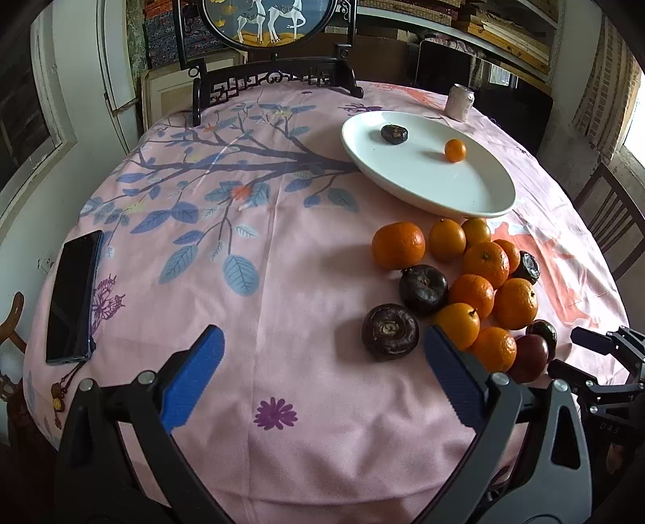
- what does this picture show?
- a robot gripper view of a table with a pink patterned cloth, with assorted fruit, a white plate, a phone and a can on it.
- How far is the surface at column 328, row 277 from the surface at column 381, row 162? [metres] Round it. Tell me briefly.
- It's about 0.18 m.
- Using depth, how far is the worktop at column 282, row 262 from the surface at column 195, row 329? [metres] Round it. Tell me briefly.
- 0.09 m or so.
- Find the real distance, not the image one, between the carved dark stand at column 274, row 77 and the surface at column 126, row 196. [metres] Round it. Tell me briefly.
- I'd say 0.41 m.
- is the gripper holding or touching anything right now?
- no, the gripper jaws look open and empty.
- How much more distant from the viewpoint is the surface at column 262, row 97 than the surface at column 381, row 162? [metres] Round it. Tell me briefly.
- 0.17 m, approximately.
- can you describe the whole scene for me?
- a round table covered with a pink cloth printed with leaves and flowers has a pile of orange and dark fruit on its right side, next to a white oval plate holding one orange fruit and one dark one. a black phone lies near the left edge, a can stands by the plate, and a dark carved stand with a picture of white horses is at the far side. black gripper arms with blue pads reach in from the bottom, and there are chairs, windows and shelves around the table.
